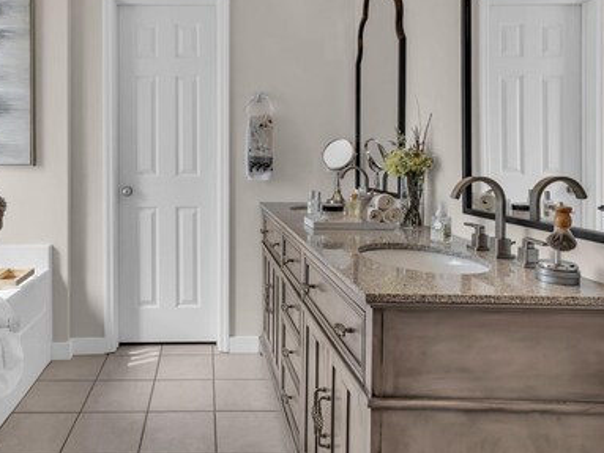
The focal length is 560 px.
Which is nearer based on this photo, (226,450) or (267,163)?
(226,450)

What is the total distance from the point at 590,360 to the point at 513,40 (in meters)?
0.91

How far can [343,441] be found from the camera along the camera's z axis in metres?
1.40

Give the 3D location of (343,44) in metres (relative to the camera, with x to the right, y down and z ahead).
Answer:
(0.24, -1.11, 3.39)

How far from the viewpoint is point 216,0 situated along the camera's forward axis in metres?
3.25

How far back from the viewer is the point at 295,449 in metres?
2.07

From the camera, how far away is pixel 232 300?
343cm

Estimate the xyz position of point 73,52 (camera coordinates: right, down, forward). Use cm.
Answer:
(-135, -103, 310)

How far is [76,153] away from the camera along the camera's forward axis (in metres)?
3.15

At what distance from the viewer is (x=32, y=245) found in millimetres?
3092

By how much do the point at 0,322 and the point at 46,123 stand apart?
1.38 meters

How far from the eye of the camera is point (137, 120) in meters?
3.30

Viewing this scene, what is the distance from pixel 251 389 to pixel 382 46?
73.2 inches

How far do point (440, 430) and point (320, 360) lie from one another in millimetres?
540

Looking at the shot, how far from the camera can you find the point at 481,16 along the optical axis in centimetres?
181

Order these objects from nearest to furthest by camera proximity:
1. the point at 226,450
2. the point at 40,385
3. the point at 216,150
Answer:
1. the point at 226,450
2. the point at 40,385
3. the point at 216,150

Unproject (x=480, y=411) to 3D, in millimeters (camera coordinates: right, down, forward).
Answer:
(345, 362, 1181)

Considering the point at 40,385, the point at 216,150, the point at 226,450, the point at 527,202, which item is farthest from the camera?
the point at 216,150

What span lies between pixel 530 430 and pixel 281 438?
4.60 ft

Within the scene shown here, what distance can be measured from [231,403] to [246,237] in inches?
40.9

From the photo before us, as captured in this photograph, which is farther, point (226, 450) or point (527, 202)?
point (226, 450)

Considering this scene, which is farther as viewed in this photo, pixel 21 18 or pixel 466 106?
pixel 21 18

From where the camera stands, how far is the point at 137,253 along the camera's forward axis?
3396mm
